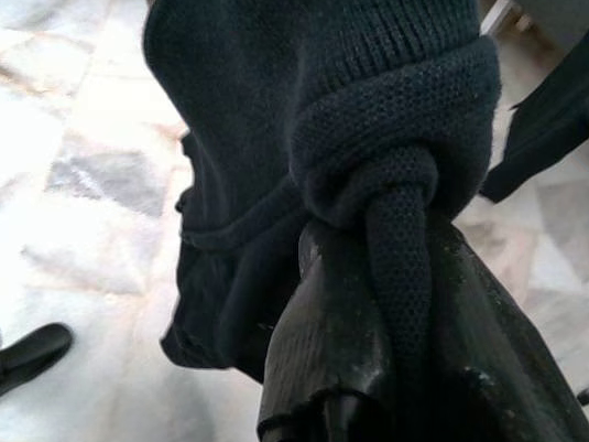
lens-to-point at <180, 432> distance ... 754 mm
lens-to-point at <410, 322> distance ... 57 mm
lens-to-point at <235, 173> distance ... 135 mm
